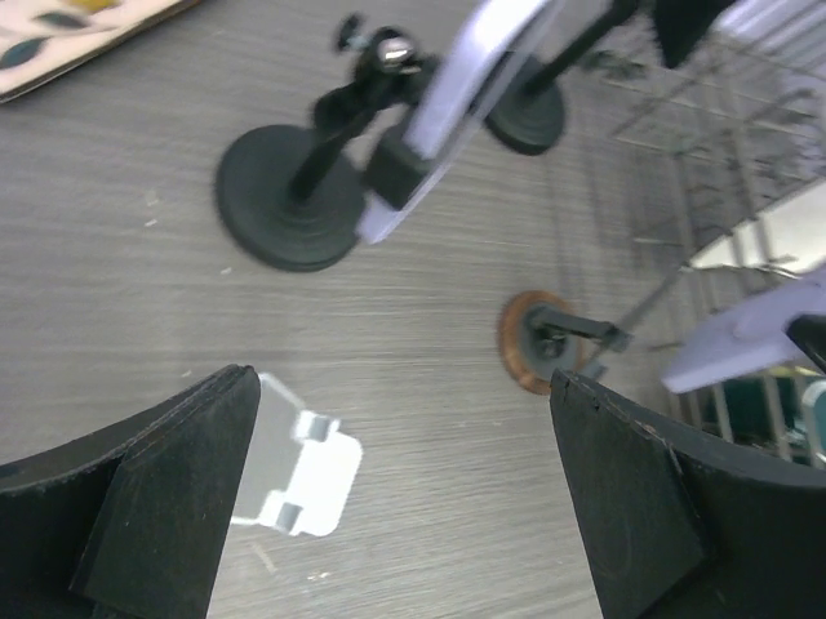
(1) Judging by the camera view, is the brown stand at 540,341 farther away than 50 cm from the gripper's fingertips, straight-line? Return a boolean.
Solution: false
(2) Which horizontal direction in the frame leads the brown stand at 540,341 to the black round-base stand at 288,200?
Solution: left
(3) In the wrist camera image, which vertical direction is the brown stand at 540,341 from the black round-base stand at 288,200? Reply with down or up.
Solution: down
